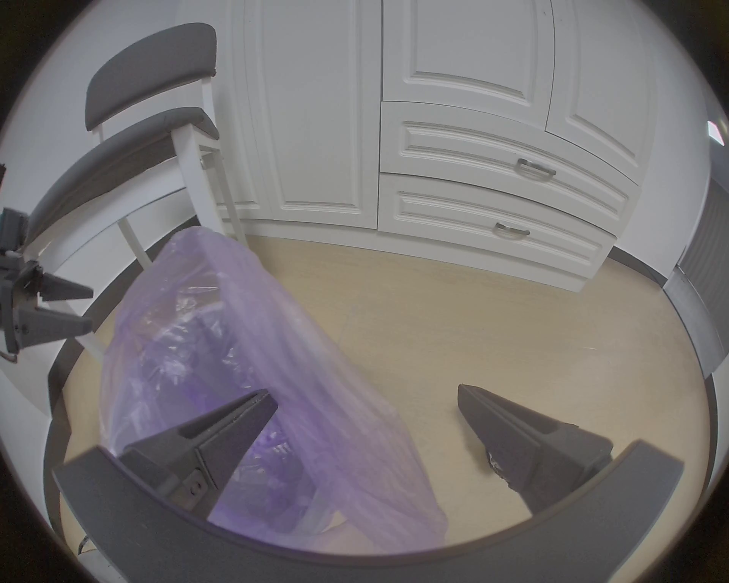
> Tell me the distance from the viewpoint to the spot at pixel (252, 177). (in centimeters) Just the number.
57.7
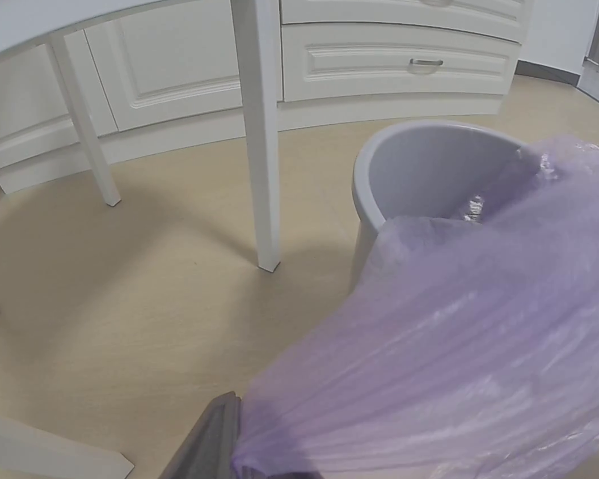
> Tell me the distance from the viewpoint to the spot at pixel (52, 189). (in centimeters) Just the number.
56.6
